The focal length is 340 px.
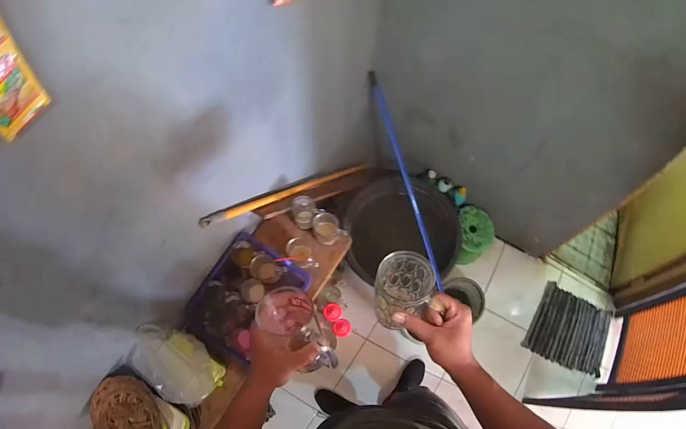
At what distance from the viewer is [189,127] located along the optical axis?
59.5 cm

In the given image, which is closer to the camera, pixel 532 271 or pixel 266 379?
pixel 266 379

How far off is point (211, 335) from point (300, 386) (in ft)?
2.03

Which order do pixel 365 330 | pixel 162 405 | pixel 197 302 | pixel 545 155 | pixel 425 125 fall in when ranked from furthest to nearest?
pixel 365 330, pixel 425 125, pixel 545 155, pixel 197 302, pixel 162 405

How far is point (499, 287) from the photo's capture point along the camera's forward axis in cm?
157.7

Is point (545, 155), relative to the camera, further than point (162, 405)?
Yes

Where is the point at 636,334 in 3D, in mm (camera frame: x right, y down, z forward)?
(1577, 711, 1226)

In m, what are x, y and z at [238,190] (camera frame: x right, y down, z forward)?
(-0.286, -0.063, 0.894)

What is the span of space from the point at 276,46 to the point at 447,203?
1018mm

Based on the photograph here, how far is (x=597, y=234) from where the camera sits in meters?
1.78

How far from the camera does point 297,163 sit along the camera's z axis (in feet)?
3.81

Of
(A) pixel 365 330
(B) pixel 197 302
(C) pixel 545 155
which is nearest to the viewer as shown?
(B) pixel 197 302

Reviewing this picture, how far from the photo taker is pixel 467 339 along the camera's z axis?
1.351ft

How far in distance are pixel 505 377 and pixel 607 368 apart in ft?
2.27

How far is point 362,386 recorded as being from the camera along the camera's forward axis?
138.5 cm

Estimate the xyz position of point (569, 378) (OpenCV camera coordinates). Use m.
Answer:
(1.193, 0.918, 1.361)

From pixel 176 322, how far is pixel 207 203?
45.7cm

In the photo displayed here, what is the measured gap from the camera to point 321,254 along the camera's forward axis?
108.6cm

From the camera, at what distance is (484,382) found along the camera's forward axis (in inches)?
15.30

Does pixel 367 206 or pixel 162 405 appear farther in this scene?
pixel 367 206

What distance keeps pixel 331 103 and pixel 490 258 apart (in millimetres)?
1129

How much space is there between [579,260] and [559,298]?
11.95 inches

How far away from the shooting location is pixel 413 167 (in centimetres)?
156.8
